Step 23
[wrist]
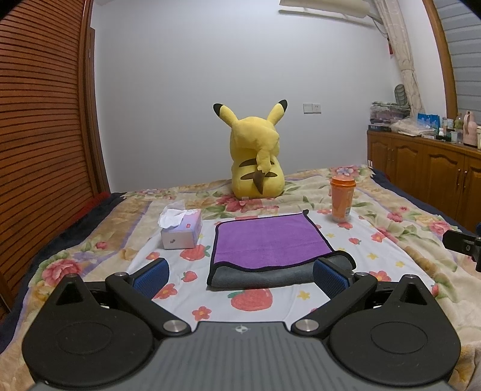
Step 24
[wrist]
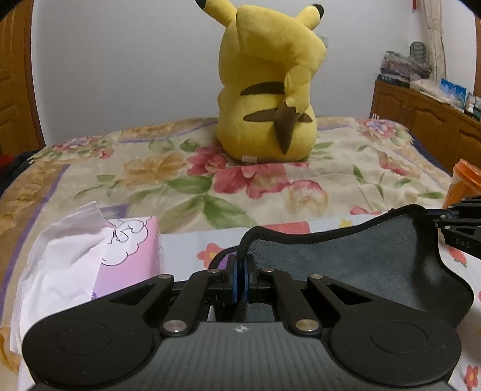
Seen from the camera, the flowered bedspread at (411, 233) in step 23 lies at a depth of 53.4 centimeters.
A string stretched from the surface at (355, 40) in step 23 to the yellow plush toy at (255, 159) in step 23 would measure 190.8 centimeters.
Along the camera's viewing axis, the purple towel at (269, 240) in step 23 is 58.9 centimeters out.
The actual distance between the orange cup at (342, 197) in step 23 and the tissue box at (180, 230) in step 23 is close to 47.4 centimeters.
